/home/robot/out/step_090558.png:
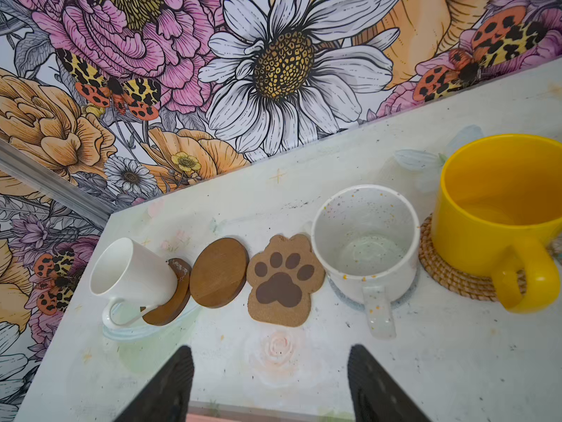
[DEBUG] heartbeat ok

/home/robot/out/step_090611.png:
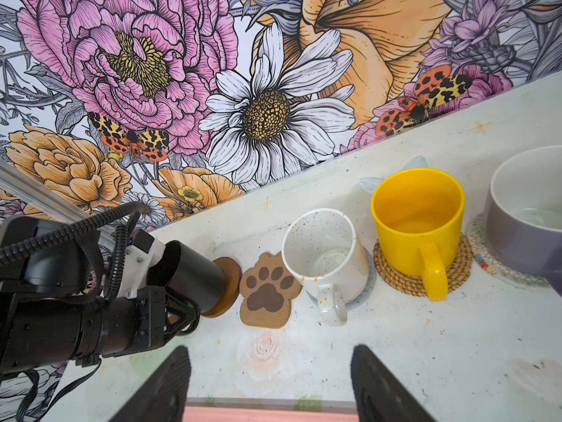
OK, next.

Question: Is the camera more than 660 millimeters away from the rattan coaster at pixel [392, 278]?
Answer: no

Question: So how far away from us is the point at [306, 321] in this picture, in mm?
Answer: 329 millimeters

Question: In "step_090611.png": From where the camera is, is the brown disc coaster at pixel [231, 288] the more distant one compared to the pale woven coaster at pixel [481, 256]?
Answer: yes

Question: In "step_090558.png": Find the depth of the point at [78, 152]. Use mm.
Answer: 522 millimeters

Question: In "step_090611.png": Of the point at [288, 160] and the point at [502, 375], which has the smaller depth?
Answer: the point at [502, 375]

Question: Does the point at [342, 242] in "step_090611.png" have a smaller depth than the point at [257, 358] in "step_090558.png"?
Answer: no

